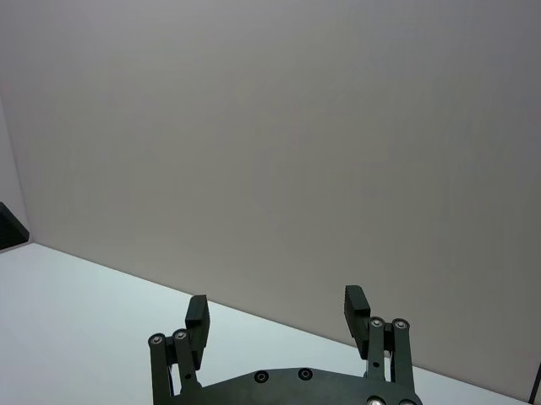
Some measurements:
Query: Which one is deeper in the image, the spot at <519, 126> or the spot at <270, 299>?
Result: the spot at <270, 299>
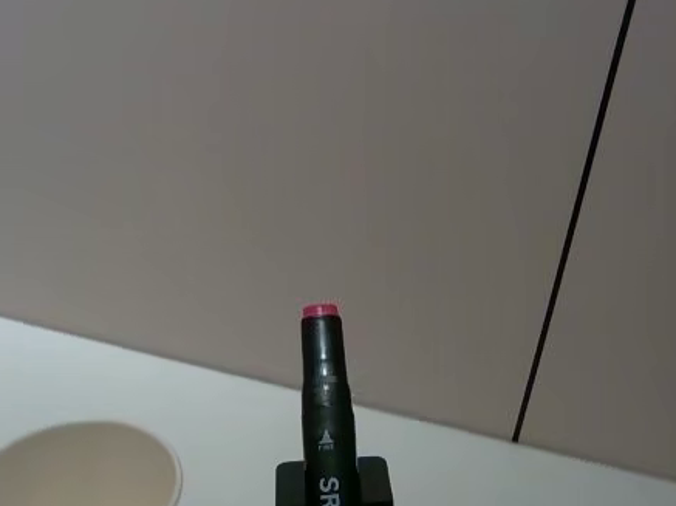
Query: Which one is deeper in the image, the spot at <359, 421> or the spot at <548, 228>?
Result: the spot at <359, 421>
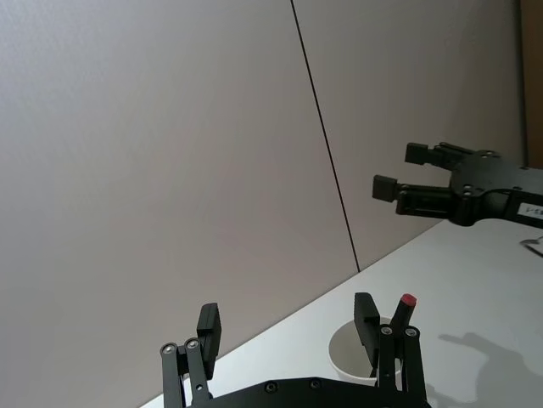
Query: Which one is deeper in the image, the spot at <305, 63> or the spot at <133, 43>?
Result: the spot at <305, 63>
